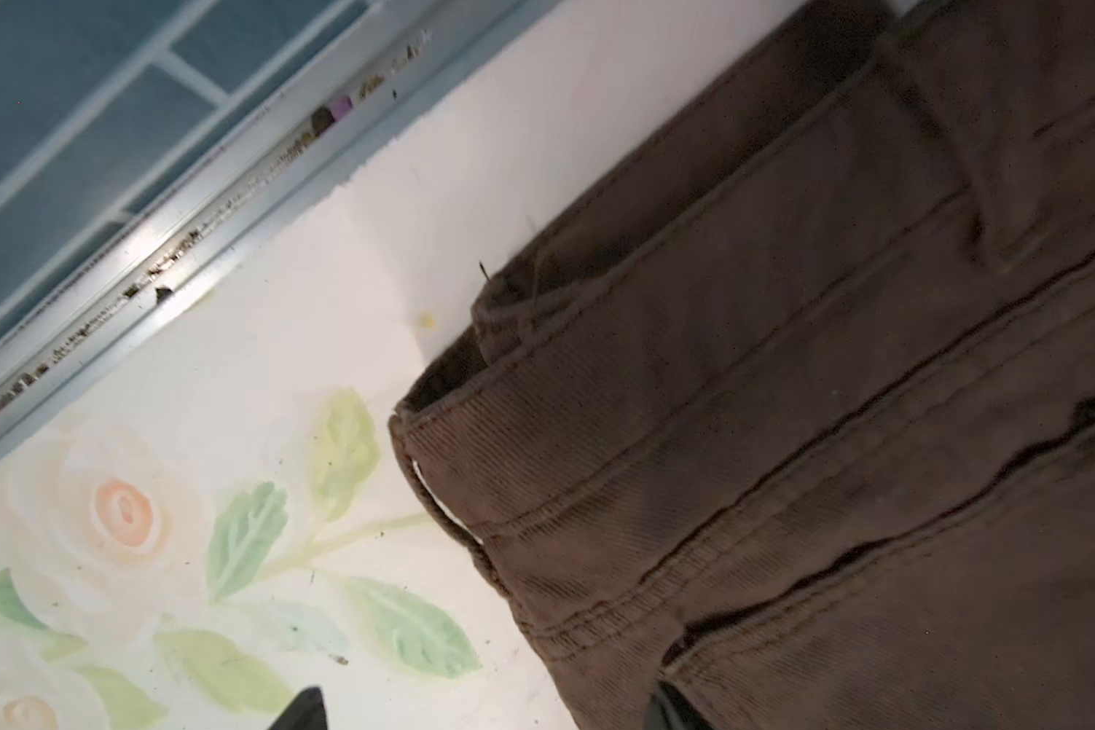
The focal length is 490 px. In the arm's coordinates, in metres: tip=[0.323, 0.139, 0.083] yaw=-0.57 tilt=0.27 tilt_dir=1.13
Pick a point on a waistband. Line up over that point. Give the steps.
Waistband: at (707, 297)
Going straight down, the gripper lands at: (489, 550)
Offset right in the picture ≈ 0.060 m
Offset up in the picture ≈ 0.071 m
Picture right, in the arm's axes = (cos(yaw), sin(yaw)) = (cos(-0.57), sin(-0.57)) = (0.842, -0.540)
Picture up, in the arm's axes = (-sin(yaw), cos(yaw)) = (0.540, 0.842)
Move = offset right × picture right + offset up × picture up = 0.060 × (0.842, -0.540) + 0.071 × (0.540, 0.842) = (0.089, 0.027) m
Goal = tip + move = (0.323, 0.139) + (0.089, 0.027) = (0.412, 0.166) m
Length of the move = √(0.089² + 0.027²) = 0.093 m
Lined up before the move (within 0.02 m)? 0.093 ≥ 0.02, so no
